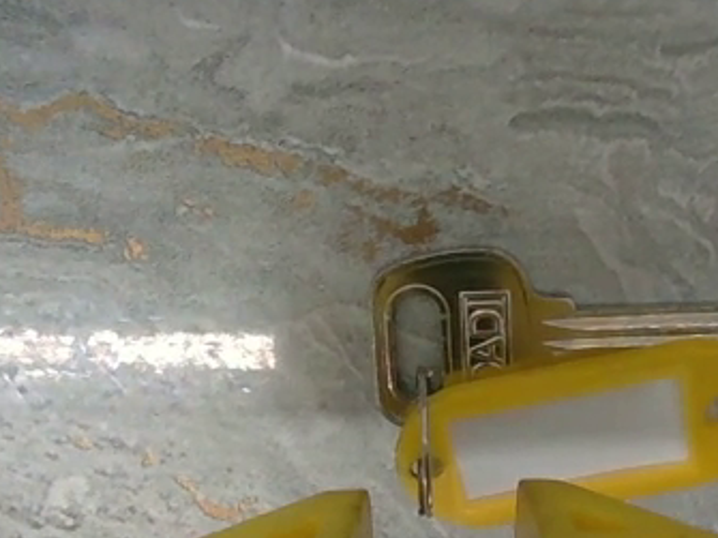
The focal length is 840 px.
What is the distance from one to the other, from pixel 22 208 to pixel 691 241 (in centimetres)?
8.3

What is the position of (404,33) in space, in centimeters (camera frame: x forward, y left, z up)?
(9.4, -0.5, 2.7)

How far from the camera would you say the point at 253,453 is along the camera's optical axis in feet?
0.385

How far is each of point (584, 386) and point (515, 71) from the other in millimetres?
40

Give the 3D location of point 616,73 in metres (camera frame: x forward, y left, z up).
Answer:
(0.093, -0.030, 0.023)

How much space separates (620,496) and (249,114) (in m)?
0.069

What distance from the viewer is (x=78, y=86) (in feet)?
0.332

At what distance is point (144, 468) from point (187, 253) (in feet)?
0.108

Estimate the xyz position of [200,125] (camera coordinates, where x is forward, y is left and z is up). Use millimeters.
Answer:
(101, 19, 17)

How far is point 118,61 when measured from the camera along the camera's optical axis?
9.9cm

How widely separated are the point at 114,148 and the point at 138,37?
0.046 feet

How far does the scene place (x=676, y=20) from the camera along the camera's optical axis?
3.55 inches

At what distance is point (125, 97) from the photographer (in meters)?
0.101

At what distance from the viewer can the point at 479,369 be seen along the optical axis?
0.353 feet

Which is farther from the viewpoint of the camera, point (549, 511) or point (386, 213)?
point (386, 213)

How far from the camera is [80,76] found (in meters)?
0.101

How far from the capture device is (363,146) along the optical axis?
3.93 inches

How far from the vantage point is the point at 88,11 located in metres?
0.098

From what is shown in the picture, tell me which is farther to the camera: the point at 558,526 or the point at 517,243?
the point at 517,243
